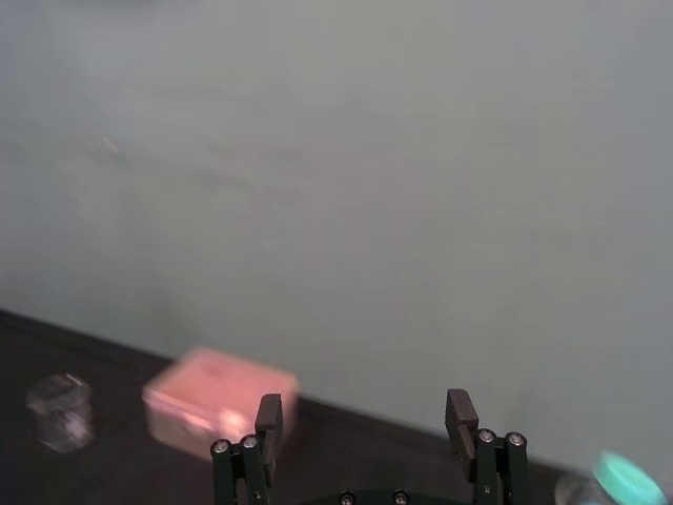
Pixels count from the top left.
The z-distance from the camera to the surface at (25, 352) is 490 mm.
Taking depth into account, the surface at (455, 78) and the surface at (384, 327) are 413 mm apart.
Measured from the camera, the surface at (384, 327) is 732 mm away.
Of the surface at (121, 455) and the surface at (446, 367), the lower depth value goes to the surface at (121, 455).
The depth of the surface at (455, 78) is 570 mm.
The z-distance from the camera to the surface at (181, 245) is 794 mm.
